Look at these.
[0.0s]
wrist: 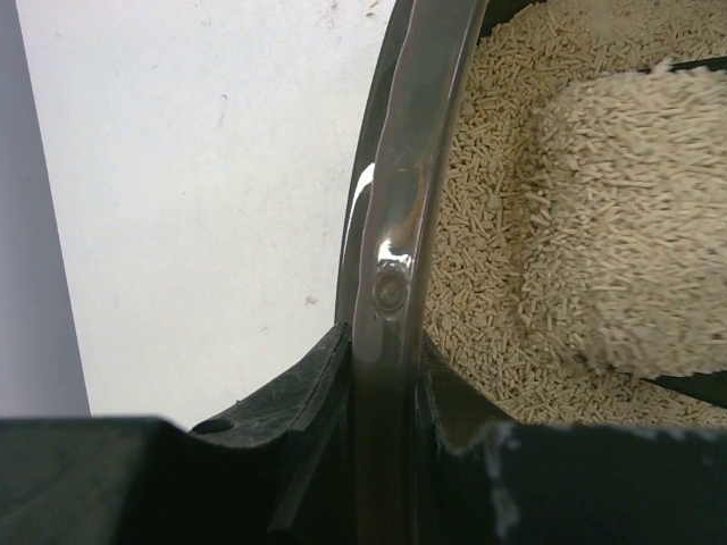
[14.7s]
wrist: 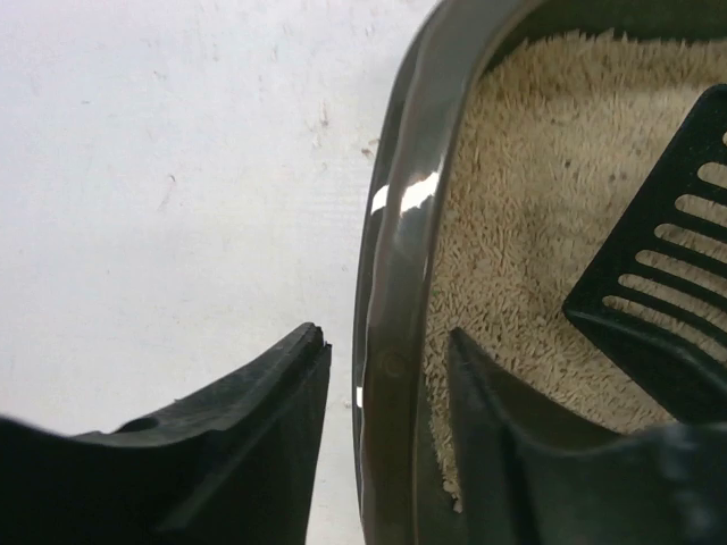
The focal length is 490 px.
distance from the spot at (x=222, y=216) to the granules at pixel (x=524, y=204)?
159 mm
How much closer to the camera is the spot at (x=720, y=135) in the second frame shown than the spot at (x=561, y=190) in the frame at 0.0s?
51 mm
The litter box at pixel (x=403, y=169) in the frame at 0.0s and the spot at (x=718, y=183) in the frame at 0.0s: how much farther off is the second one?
86 mm
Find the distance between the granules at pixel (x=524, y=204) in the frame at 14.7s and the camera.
207 mm
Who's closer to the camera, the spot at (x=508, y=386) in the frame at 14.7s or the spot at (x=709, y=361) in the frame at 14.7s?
the spot at (x=508, y=386) in the frame at 14.7s
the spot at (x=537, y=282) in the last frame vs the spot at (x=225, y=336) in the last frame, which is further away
the spot at (x=225, y=336) in the last frame
